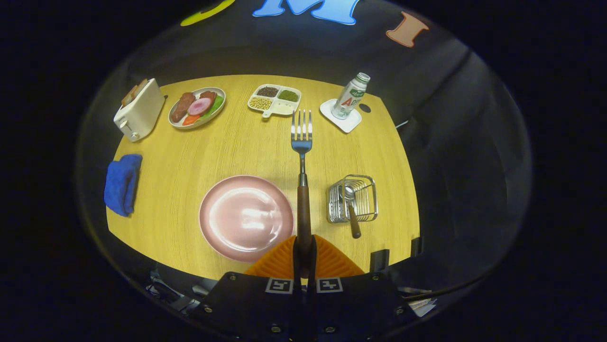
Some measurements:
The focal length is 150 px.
**Question:** Tell me the distance from the camera to the white coaster at pixel (341,118). Round it. Write N/A for anything that's not in the picture.
**Answer:** approximately 48 cm

**Question:** Give me the range from the camera to the white divided dish at pixel (275,99). Round it. Write N/A for anything that's not in the picture.
**Answer:** approximately 42 cm

**Question:** Find a yellow wooden desk and give the pixel. Write N/A for anything that's not in the picture.
**Answer:** (246,143)

**Question:** Which is farther from the spot the photo was taken from, the surface at (187,179) or the surface at (354,64)?
**Answer:** the surface at (354,64)

**Question:** For the surface at (301,191) and the surface at (333,106), whose distance to the camera is larger?
**Answer:** the surface at (333,106)

